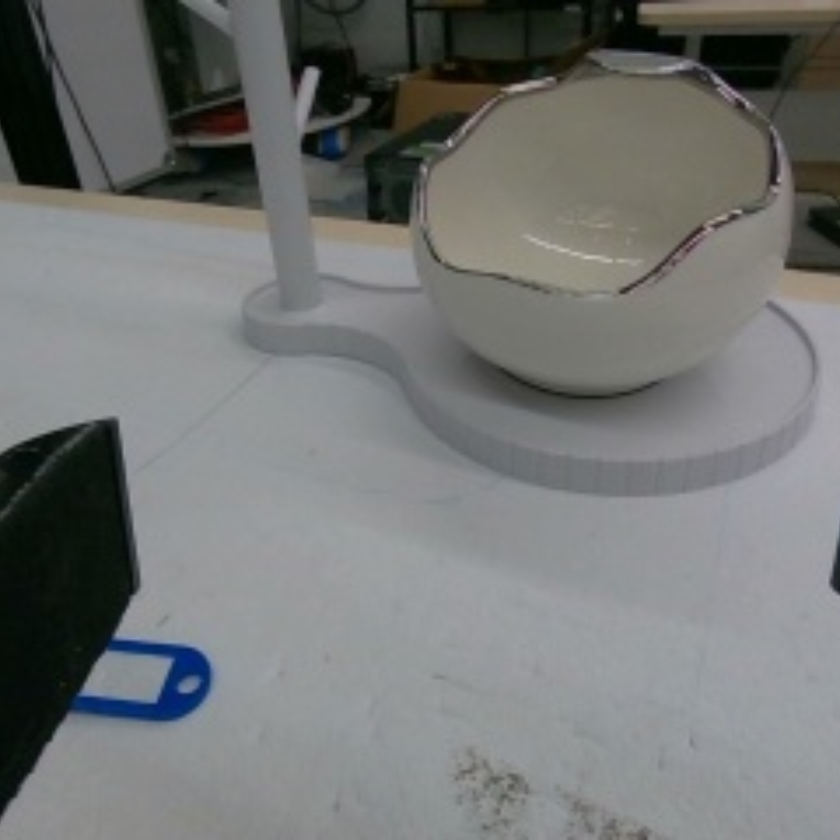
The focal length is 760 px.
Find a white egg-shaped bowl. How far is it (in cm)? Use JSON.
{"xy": [607, 194], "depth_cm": 31.4}
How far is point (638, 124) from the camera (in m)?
0.288
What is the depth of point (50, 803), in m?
0.182
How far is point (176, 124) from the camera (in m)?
2.695
